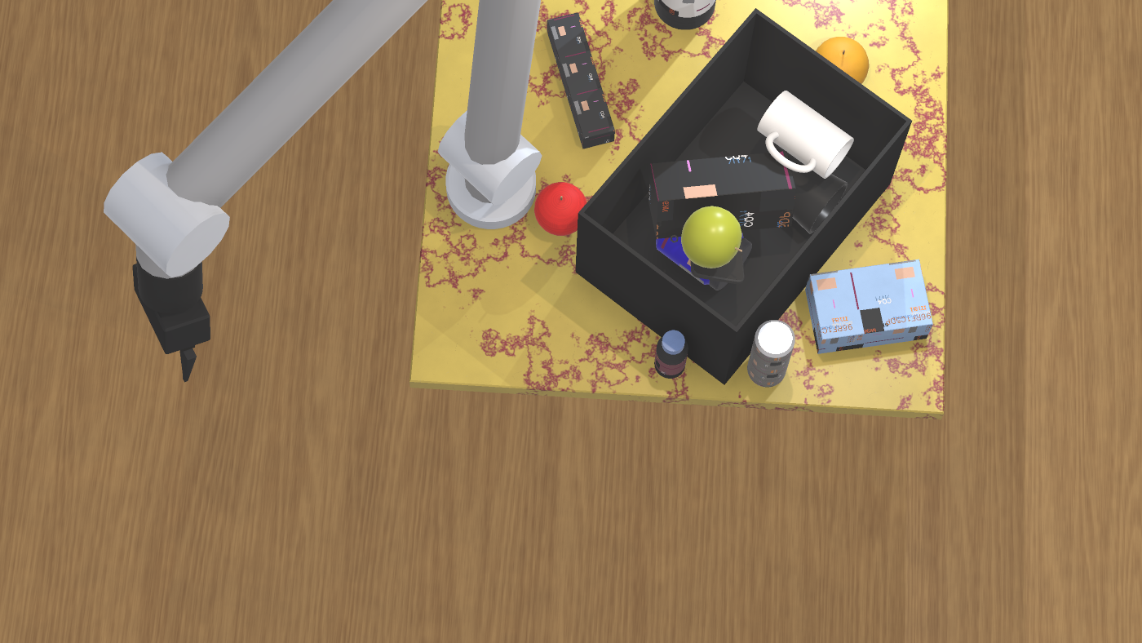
Of the two, the spot at pixel [145, 449] and the mug located at [803, 136], the farther is the spot at pixel [145, 449].
The can located at [771, 352] has a depth from the camera of 10.9 feet.
The box located at [723, 187] lies at roughly 11.0 feet from the camera.
Measured from the camera, the spot at pixel [1117, 268] sits behind the spot at pixel [753, 142] by 2.9 feet.
Looking at the spot at pixel [244, 172] and the spot at pixel [461, 340], the one further back is the spot at pixel [461, 340].
The spot at pixel [882, 91] sits 11.8 feet from the camera.
Seen from the camera, the spot at pixel [326, 69] lies at a depth of 9.1 feet.
